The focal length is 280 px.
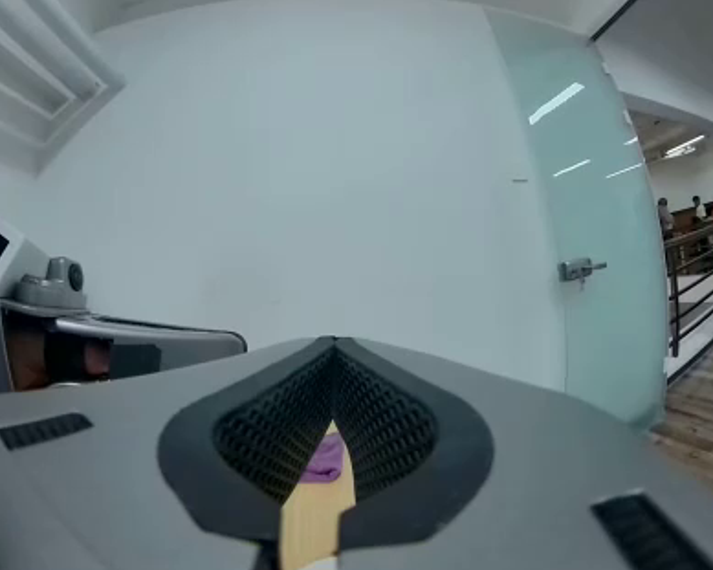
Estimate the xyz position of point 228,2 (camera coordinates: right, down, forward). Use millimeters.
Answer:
(-660, -1380, 840)

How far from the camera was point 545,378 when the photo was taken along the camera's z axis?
3.570 feet

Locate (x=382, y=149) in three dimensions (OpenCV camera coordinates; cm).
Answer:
(10.4, -51.4, 96.9)

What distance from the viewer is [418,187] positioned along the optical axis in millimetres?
992

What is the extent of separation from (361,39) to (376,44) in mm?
74

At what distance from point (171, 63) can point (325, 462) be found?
1.58 m

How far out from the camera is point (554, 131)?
3.274 ft

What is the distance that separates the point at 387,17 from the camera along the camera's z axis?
92.8 centimetres

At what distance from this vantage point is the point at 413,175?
3.237ft

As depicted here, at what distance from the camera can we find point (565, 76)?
983mm

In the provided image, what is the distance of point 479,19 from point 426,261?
4.446 feet

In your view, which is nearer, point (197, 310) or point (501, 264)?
point (197, 310)

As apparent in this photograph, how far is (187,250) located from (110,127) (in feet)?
2.42

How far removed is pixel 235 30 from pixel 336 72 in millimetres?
570

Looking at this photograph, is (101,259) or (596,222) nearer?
(101,259)

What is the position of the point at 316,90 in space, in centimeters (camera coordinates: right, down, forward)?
(-16.2, -77.6, 92.4)

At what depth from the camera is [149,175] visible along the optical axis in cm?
88.4

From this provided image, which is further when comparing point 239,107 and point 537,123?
point 537,123

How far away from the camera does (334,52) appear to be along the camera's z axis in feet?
3.01

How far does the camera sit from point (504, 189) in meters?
1.03

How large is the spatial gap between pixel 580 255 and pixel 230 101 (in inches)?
64.15
